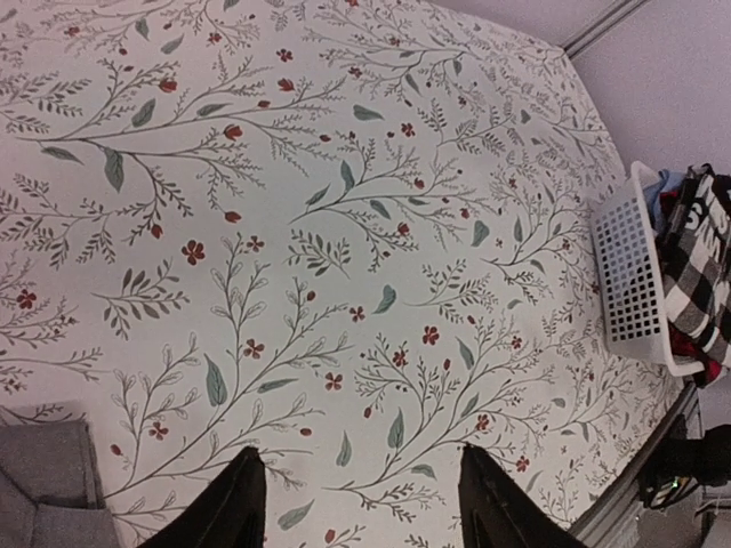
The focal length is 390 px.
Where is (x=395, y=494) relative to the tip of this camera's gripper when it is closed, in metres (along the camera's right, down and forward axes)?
(0.026, 0.125, 0.175)

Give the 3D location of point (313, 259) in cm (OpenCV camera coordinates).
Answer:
(-3.6, -0.7, 29.2)

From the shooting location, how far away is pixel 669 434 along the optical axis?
1.505 ft

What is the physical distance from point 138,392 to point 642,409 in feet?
2.01

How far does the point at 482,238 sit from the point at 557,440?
0.765 ft

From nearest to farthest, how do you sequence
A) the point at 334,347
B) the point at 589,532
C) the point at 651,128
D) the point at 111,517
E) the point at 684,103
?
the point at 111,517 < the point at 334,347 < the point at 589,532 < the point at 684,103 < the point at 651,128

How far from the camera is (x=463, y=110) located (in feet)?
1.37

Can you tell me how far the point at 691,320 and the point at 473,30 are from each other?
499 mm

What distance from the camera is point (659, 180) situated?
41.0 centimetres

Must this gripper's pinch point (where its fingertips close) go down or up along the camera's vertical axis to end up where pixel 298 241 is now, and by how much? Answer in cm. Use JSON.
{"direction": "up", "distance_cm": 7.2}

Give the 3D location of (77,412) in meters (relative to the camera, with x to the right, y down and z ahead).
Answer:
(-0.183, 0.093, 0.193)

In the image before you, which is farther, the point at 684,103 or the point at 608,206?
the point at 684,103

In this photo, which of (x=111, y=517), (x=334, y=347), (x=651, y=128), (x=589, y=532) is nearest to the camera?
(x=111, y=517)

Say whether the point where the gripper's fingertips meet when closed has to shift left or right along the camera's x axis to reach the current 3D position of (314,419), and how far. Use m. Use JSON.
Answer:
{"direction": "left", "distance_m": 0.034}

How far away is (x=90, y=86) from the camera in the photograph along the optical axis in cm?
24.4

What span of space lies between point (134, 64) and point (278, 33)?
0.477ft

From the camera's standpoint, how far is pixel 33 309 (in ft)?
0.64

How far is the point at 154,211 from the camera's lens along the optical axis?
0.816 feet

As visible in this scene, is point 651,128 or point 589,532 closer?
point 589,532

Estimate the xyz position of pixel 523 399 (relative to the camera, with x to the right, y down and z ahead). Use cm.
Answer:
(15.8, 12.8, 34.5)

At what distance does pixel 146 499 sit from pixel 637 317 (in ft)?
1.63

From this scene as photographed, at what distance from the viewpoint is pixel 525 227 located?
0.41 m

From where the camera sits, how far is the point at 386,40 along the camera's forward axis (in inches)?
15.61

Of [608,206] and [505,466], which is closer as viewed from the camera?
[505,466]

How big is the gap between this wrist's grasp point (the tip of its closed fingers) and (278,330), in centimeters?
18.3

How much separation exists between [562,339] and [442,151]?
244mm

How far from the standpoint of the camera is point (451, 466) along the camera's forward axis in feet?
0.97
